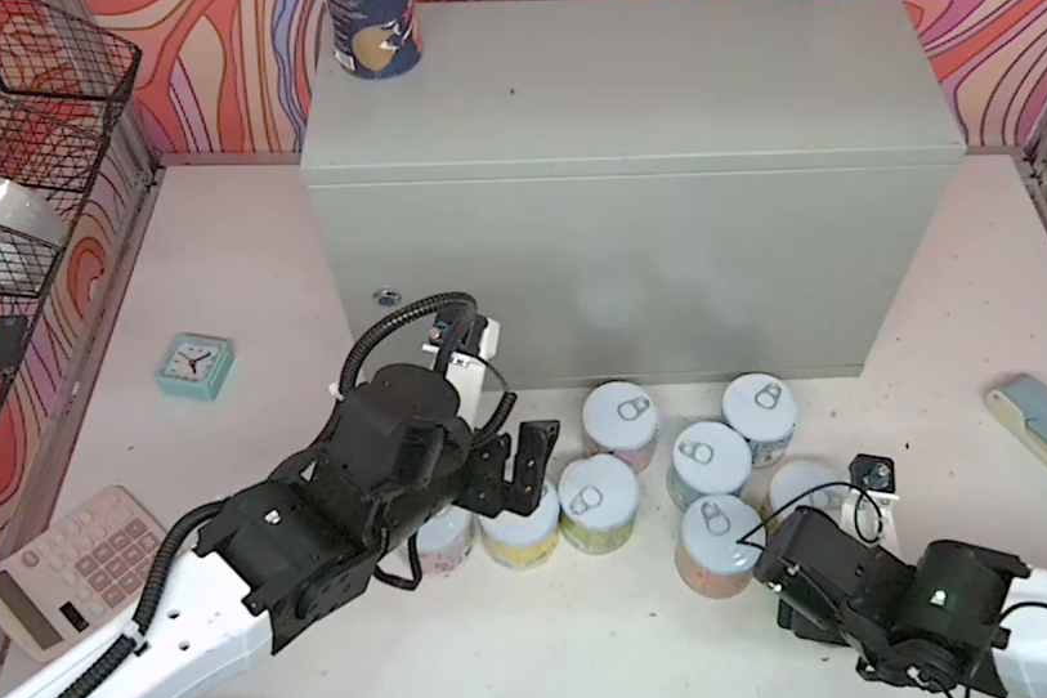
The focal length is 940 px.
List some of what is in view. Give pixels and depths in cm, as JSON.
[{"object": "back left pink can", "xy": [620, 417], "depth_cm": 92.9}]
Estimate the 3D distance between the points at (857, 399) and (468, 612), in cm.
46.3
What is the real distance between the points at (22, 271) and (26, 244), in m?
0.036
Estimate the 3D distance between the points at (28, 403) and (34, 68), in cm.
35.5
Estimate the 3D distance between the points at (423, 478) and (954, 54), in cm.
90.7
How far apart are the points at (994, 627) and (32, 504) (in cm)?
90.1
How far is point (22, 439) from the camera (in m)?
0.996
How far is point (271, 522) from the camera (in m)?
0.547
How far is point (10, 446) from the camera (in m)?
0.982
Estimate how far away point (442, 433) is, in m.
0.582
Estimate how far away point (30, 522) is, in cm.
96.6
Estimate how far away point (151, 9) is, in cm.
109.6
